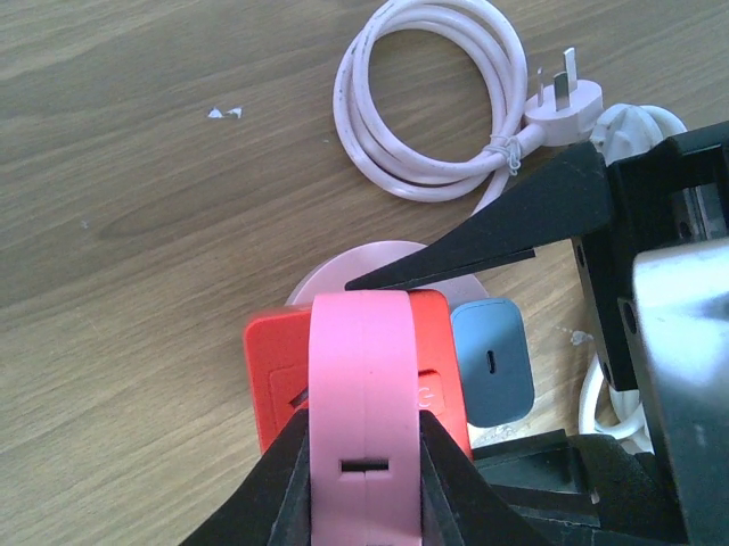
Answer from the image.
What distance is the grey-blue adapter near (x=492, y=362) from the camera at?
15.2 centimeters
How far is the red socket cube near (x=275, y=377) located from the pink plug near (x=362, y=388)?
4.8 centimeters
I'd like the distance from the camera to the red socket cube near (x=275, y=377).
12.3 centimeters
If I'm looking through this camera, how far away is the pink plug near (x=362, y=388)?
8.2 centimeters
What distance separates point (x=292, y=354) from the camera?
12.2 centimeters
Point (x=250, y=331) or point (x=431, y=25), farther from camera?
Point (x=431, y=25)
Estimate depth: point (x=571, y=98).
20.9 centimeters
